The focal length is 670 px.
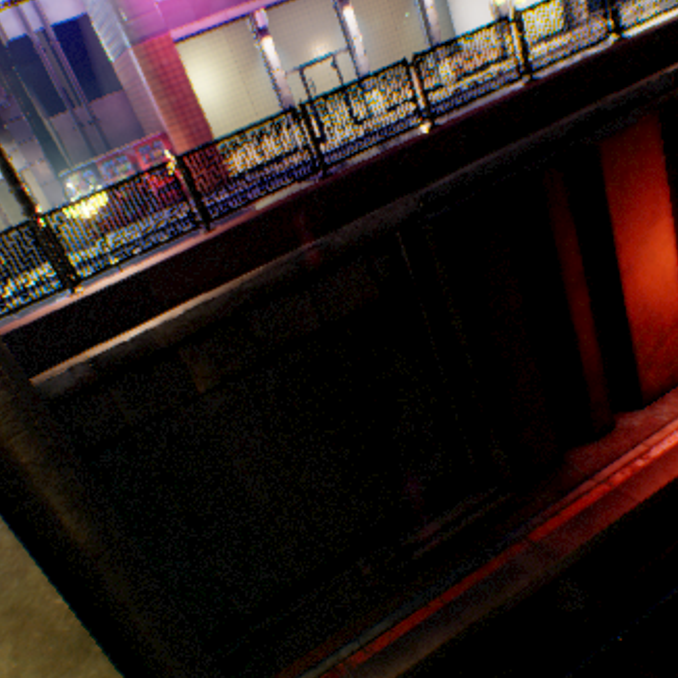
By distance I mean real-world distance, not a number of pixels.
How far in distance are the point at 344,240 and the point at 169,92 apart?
11.3m

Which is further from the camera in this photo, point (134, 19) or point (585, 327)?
point (134, 19)

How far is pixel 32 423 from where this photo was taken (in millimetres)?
7995

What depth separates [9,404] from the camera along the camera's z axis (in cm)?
779

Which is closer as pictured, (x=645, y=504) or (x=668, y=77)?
(x=645, y=504)

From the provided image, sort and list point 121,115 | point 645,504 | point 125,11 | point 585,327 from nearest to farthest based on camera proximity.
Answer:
point 645,504
point 585,327
point 125,11
point 121,115

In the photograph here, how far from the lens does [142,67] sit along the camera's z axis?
19.6 m

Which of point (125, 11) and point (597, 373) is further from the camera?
point (125, 11)

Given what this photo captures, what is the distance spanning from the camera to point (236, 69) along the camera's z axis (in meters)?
27.4

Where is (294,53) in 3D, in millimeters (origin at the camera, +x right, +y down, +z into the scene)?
(-1806, -11889, 28185)

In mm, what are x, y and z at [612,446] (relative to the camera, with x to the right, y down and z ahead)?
(5733, 2258, 13685)

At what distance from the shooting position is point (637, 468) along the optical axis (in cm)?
1284

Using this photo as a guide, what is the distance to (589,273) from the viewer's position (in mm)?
13197

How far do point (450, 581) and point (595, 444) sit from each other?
14.7 feet

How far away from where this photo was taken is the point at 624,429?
1400cm

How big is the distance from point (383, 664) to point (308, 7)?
84.1ft

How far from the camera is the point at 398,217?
1150cm

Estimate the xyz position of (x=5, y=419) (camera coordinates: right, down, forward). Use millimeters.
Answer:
(-3843, 941, 7780)

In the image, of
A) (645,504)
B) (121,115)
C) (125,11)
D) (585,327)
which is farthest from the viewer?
(121,115)

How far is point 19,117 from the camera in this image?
60.4ft

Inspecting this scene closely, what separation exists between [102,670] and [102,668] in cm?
3

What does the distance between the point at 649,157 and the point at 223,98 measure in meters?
19.4

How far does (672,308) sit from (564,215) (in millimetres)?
3835
